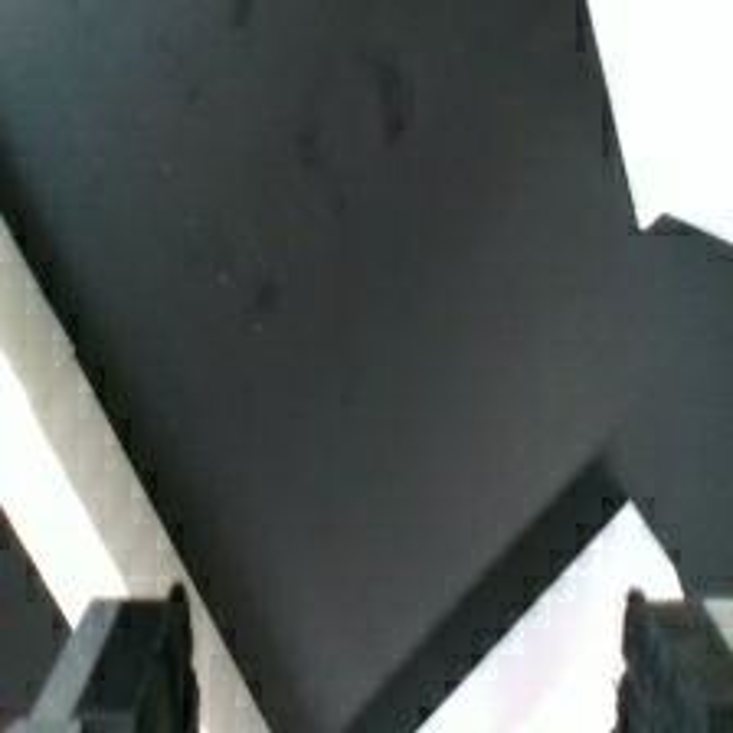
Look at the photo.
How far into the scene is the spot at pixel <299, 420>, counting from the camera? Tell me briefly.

The scene depth at the spot at pixel <299, 420> is 197mm.

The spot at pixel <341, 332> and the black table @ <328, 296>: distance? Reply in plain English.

Straight-line distance, the spot at pixel <341, 332> to the black table @ <328, 296>: 9mm.

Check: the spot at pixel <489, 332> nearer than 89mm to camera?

No.

